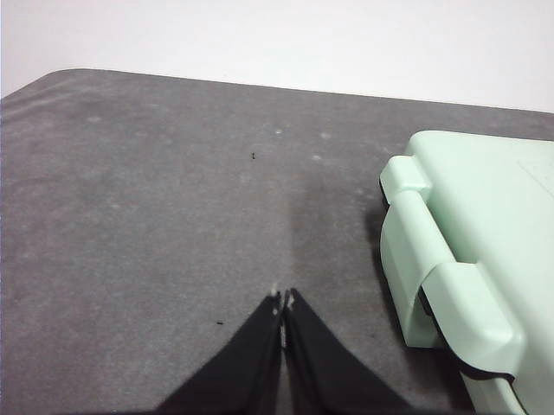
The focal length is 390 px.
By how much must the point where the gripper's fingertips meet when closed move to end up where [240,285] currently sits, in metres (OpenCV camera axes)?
(-0.032, 0.026, 0.158)

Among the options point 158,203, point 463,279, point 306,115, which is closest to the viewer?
point 463,279

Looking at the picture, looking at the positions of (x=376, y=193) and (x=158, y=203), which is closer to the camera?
(x=158, y=203)

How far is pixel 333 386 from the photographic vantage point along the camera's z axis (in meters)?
0.071

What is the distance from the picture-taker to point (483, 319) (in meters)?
0.172

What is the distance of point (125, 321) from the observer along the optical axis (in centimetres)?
24.6

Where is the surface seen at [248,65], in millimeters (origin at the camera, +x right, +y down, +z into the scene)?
(-60, -240, 662)

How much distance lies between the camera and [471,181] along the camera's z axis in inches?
10.24

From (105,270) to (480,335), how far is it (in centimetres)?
23.9

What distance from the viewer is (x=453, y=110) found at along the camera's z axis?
66.6cm

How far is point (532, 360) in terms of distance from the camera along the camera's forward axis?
16.0cm

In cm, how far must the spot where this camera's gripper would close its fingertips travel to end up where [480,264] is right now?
12.6

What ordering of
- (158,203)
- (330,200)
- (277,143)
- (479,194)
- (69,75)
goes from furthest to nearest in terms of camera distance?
(69,75), (277,143), (330,200), (158,203), (479,194)

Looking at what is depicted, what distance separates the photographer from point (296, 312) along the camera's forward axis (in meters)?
0.101

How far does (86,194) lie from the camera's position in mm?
356

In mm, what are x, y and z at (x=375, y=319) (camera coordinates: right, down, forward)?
(62, 76, 267)

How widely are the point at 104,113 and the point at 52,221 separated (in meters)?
0.239

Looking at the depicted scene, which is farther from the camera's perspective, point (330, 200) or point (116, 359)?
point (330, 200)

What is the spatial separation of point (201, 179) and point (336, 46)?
383 millimetres

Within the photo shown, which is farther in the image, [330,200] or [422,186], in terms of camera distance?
[330,200]

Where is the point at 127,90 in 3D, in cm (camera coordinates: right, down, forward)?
(-23.6, -17.8, 59.8)

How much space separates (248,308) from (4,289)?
0.159 meters

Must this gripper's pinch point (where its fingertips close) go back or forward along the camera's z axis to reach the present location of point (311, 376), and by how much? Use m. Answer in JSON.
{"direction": "back", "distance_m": 0.047}

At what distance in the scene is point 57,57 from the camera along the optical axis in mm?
649

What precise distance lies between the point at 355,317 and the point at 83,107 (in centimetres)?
45.4

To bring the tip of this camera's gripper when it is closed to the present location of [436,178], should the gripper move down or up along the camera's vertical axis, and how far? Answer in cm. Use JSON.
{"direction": "up", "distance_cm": 5.0}

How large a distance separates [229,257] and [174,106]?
0.333 metres
